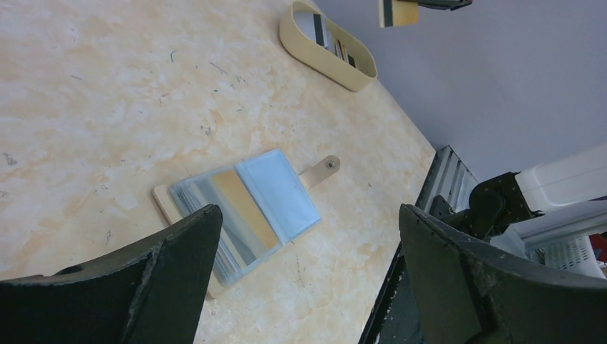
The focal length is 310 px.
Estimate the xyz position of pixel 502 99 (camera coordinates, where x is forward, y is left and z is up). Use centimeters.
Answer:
(63.8, -40.4, 15.1)

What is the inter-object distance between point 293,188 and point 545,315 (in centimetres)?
29.7

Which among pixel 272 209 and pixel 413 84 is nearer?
pixel 272 209

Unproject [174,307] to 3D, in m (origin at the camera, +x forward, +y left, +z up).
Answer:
(0.098, 0.043, -0.043)

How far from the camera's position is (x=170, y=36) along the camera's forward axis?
354mm

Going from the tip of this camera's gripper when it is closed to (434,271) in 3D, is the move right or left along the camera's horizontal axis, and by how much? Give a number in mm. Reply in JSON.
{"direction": "right", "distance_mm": 43}

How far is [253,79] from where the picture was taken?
410mm

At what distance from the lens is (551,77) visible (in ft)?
1.910

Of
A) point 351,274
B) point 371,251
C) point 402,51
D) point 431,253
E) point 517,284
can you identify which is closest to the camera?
point 517,284

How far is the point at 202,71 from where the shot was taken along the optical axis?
1.179ft

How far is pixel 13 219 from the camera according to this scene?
0.644ft

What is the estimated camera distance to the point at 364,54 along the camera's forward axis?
1.949 ft

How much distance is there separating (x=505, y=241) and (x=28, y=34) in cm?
82.3

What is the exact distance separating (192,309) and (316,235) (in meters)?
0.245

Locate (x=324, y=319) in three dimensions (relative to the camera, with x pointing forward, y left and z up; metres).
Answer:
(0.305, -0.016, -0.146)

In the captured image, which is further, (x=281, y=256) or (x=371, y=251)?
(x=371, y=251)

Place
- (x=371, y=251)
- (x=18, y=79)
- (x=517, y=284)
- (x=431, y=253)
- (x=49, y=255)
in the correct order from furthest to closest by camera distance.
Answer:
(x=371, y=251), (x=18, y=79), (x=49, y=255), (x=431, y=253), (x=517, y=284)

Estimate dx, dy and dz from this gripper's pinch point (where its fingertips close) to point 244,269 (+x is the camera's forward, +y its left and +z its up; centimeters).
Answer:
(11.1, 5.4, -6.2)

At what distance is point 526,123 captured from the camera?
63.8 cm

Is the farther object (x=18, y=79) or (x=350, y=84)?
(x=350, y=84)

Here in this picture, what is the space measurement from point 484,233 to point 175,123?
16.02 inches

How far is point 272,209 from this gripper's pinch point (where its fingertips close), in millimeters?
173

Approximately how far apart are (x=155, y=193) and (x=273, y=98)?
0.215m

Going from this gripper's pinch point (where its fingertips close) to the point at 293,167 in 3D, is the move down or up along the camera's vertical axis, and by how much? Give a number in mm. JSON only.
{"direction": "up", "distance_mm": 25}

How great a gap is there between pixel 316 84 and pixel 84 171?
0.352 meters

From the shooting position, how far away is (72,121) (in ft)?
0.805

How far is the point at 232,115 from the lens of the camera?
357 mm
